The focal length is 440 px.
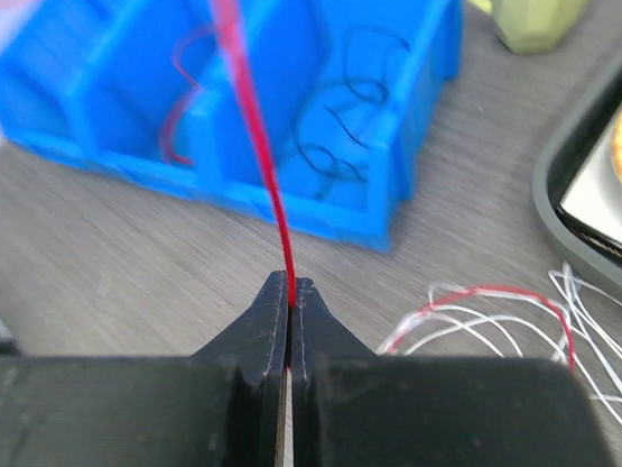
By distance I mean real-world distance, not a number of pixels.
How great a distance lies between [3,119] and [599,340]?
1.953 feet

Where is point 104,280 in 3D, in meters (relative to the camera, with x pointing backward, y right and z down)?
(-0.426, -0.204, 0.046)

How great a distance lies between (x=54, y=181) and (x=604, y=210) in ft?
1.795

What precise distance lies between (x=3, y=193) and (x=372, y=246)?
472mm

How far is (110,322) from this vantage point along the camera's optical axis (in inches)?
15.86

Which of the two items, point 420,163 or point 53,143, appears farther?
point 53,143

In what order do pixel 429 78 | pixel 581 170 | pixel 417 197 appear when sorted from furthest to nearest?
pixel 417 197 > pixel 429 78 > pixel 581 170

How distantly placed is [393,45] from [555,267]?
25.9cm

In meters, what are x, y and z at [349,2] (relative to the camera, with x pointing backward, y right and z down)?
(-0.416, 0.036, -0.219)

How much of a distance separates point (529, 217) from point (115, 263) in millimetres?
377

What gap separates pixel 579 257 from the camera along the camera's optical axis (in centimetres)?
26.1

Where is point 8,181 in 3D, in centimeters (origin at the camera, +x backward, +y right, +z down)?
(-53.5, -38.0, -6.5)

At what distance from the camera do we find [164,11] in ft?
1.466

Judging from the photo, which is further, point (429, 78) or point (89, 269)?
point (89, 269)

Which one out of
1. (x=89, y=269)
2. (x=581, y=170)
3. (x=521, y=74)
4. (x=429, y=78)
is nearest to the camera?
(x=581, y=170)

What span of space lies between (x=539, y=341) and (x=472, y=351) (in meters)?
0.045

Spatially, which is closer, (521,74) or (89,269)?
(521,74)

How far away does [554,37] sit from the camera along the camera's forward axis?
0.384 m

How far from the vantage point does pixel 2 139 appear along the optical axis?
0.579m

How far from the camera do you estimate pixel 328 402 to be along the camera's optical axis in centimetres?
3.4

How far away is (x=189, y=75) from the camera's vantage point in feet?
1.642

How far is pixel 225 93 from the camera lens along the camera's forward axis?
335 mm

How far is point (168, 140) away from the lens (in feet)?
1.584
